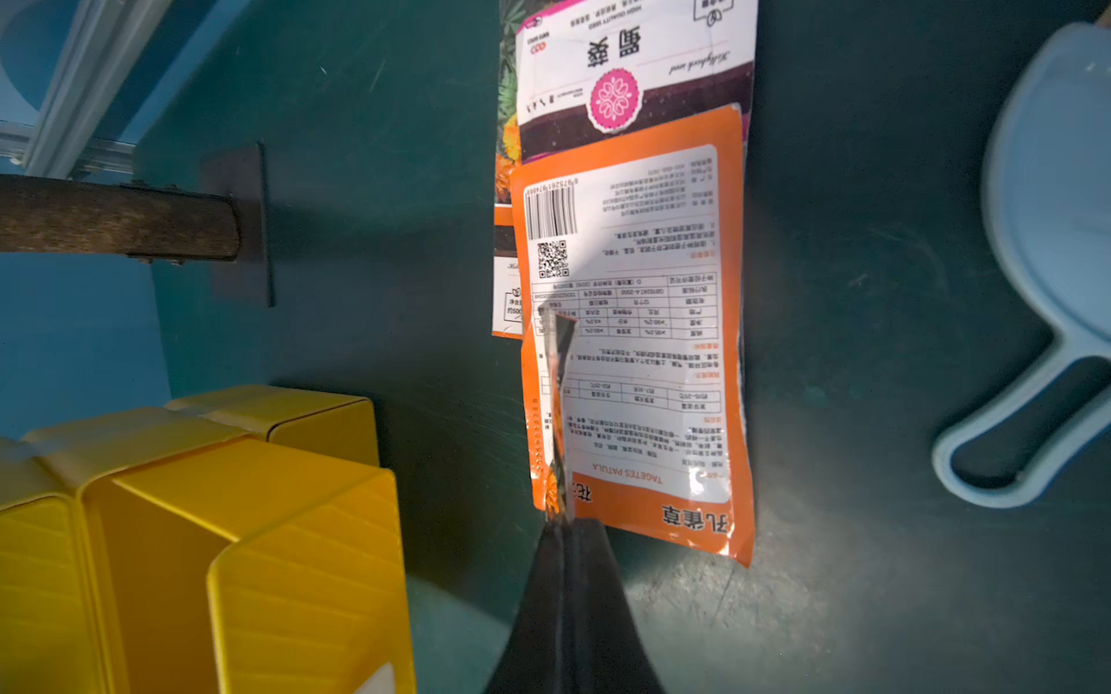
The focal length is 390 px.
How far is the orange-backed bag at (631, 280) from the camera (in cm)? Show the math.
Actual span ≈ 17.3 cm
Edges: (627, 134), (638, 532)
Span in pixels = √((638 − 627)² + (532 − 134)²) = 398 px
Depth = focal length × actual span / span in pixels = 390 × 17.3 / 398 = 17.0 cm
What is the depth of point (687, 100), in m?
0.156
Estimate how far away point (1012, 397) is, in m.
0.122
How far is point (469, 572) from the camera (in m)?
0.269
